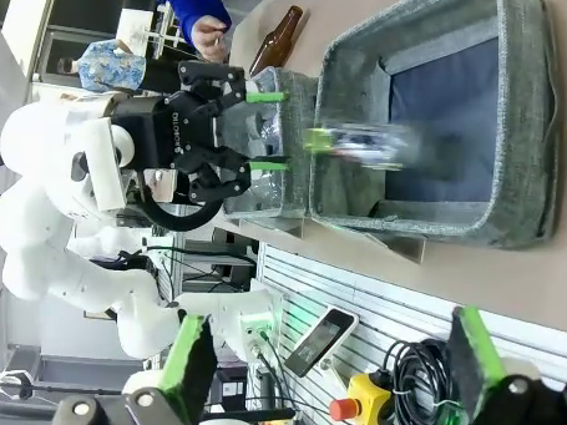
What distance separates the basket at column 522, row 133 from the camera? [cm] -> 29.5 cm
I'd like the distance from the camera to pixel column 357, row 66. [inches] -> 21.7 in
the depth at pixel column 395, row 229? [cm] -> 39.6 cm
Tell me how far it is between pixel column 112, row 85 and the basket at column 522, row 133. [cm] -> 416.6 cm
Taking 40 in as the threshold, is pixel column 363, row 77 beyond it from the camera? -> Nope
